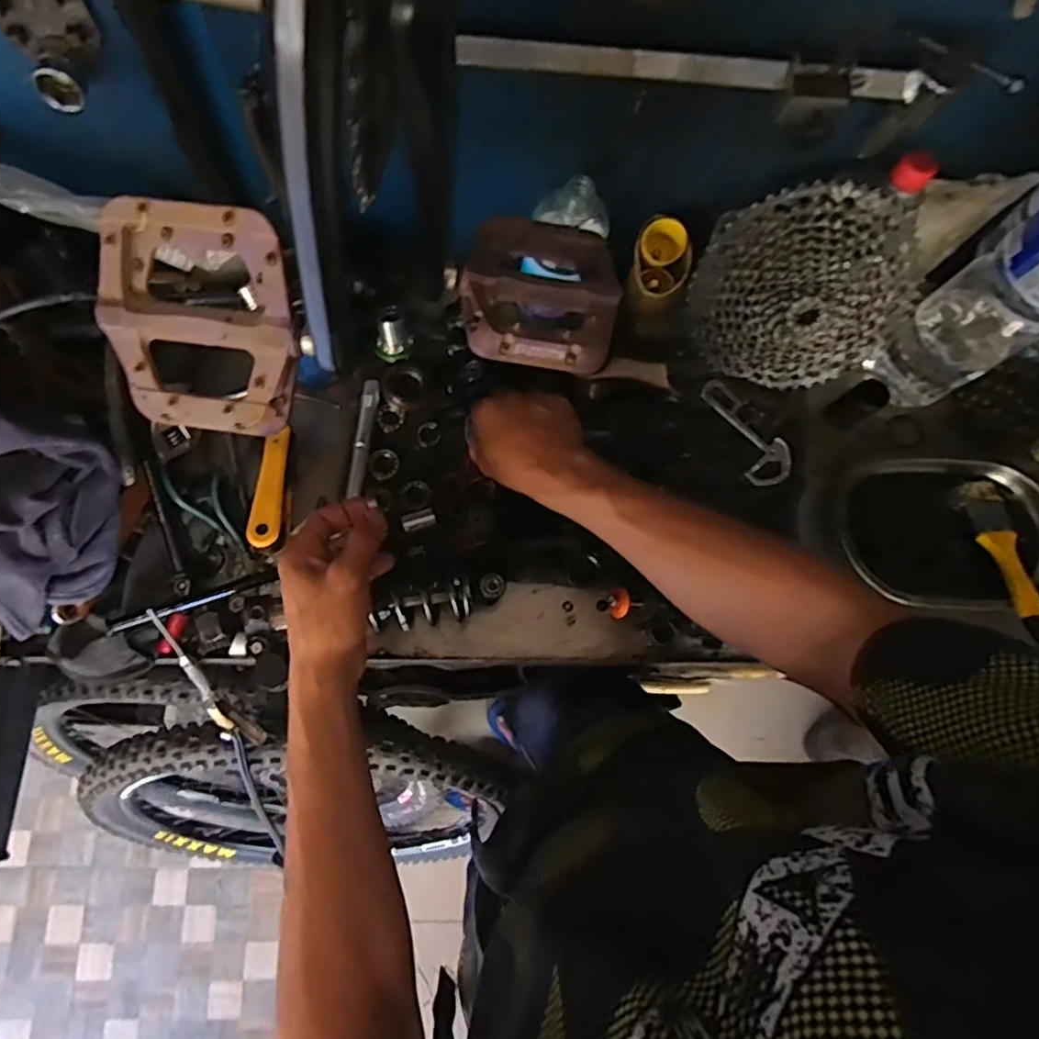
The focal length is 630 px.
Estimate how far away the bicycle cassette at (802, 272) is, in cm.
59.5
